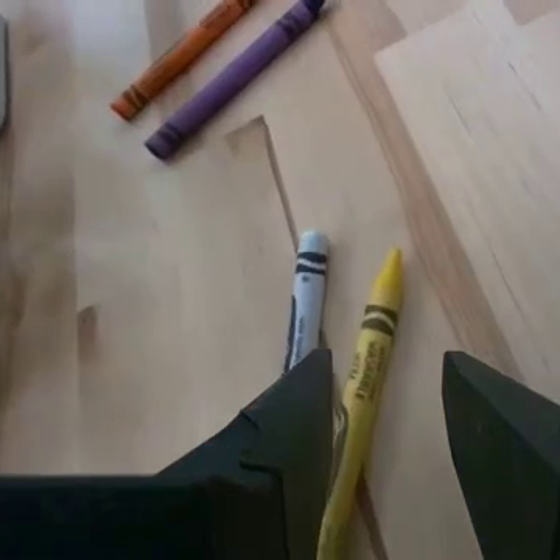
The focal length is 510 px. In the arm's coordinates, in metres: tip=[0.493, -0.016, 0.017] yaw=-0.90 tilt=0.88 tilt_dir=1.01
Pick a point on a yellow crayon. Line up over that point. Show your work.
Yellow crayon: pixel (363, 374)
Spot straight below the gripper: (412, 392)
Error right in the image ≈ -0.010 m
Error up in the image ≈ 0.004 m
Image right, in the arm's axes = (cos(yaw), sin(yaw)) = (cos(-0.90), sin(-0.90)) = (0.622, -0.783)
Image up, in the arm's axes = (-sin(yaw), cos(yaw)) = (0.783, 0.622)
Move = error right * image right + error up * image up = -0.010 * (0.622, -0.783) + 0.004 * (0.783, 0.622) = (-0.003, 0.010) m
Goal = tip + move = (0.493, -0.016) + (-0.003, 0.010) = (0.490, -0.006) m
Length of the move = sqrt((-0.003)^2 + 0.010^2) = 0.010 m
Already lined up (within 0.02 m)? 0.010 < 0.02, so yes
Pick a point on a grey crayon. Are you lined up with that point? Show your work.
Grey crayon: pixel (305, 296)
Spot straight below the gripper: (412, 392)
Error right in the image ≈ -0.026 m
Error up in the image ≈ 0.027 m
Image right, in the arm's axes = (cos(yaw), sin(yaw)) = (cos(-0.90), sin(-0.90)) = (0.622, -0.783)
Image up, in the arm's axes = (-sin(yaw), cos(yaw)) = (0.783, 0.622)
Move = error right * image right + error up * image up = -0.026 * (0.622, -0.783) + 0.027 * (0.783, 0.622) = (0.005, 0.037) m
Goal = tip + move = (0.493, -0.016) + (0.005, 0.037) = (0.498, 0.021) m
Length of the move = sqrt(0.005^2 + 0.037^2) = 0.037 m
Lined up (within 0.02 m)? 0.037 >= 0.02, so no
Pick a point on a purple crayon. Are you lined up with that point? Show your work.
Purple crayon: pixel (235, 78)
Spot straight below the gripper: (412, 392)
Error right in the image ≈ -0.057 m
Error up in the image ≈ 0.122 m
Image right, in the arm's axes = (cos(yaw), sin(yaw)) = (cos(-0.90), sin(-0.90)) = (0.622, -0.783)
Image up, in the arm's axes = (-sin(yaw), cos(yaw)) = (0.783, 0.622)
Move = error right * image right + error up * image up = -0.057 * (0.622, -0.783) + 0.122 * (0.783, 0.622) = (0.060, 0.121) m
Goal = tip + move = (0.493, -0.016) + (0.060, 0.121) = (0.553, 0.105) m
Length of the move = sqrt(0.060^2 + 0.121^2) = 0.135 m
Lined up (within 0.02 m)? 0.135 >= 0.02, so no
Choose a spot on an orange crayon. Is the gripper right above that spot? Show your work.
Orange crayon: pixel (179, 58)
Spot straight below the gripper: (412, 392)
Error right in the image ≈ -0.085 m
Error up in the image ≈ 0.143 m
Image right, in the arm's axes = (cos(yaw), sin(yaw)) = (cos(-0.90), sin(-0.90)) = (0.622, -0.783)
Image up, in the arm's axes = (-sin(yaw), cos(yaw)) = (0.783, 0.622)
Move = error right * image right + error up * image up = -0.085 * (0.622, -0.783) + 0.143 * (0.783, 0.622) = (0.059, 0.156) m
Goal = tip + move = (0.493, -0.016) + (0.059, 0.156) = (0.552, 0.140) m
Length of the move = sqrt(0.059^2 + 0.156^2) = 0.167 m
Lined up (within 0.02 m)? 0.167 >= 0.02, so no
